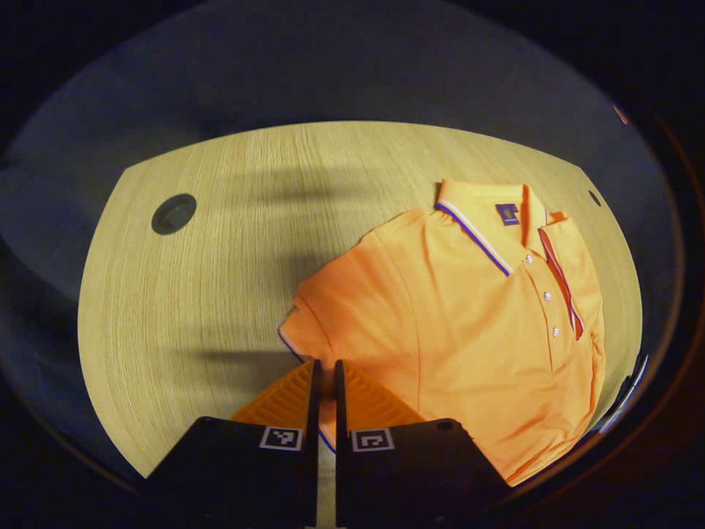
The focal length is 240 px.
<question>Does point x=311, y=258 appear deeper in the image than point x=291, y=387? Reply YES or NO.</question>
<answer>YES.</answer>
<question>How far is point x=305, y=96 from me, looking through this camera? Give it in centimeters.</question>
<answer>23.2 centimeters.</answer>
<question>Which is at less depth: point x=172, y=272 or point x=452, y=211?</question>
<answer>Point x=172, y=272.</answer>
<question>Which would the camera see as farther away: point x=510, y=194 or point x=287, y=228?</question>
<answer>Point x=510, y=194.</answer>
